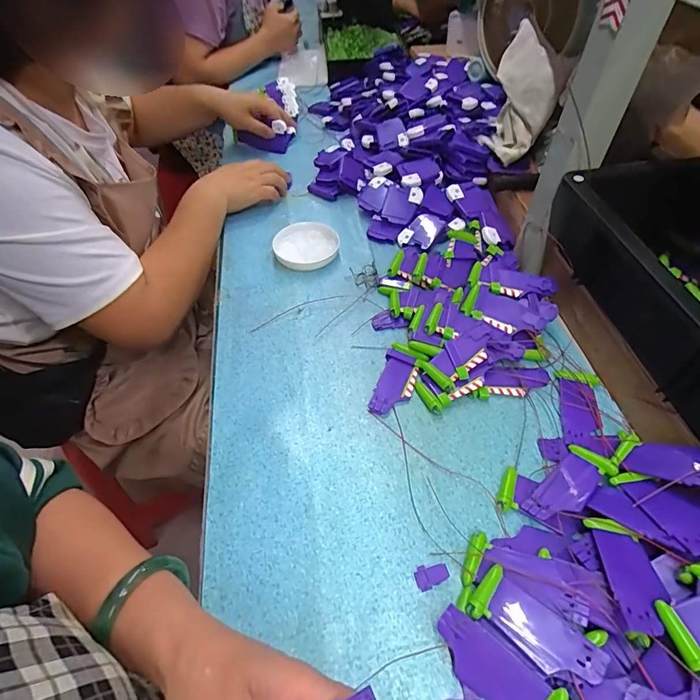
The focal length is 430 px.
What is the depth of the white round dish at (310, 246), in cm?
59.8
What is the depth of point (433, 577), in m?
0.35
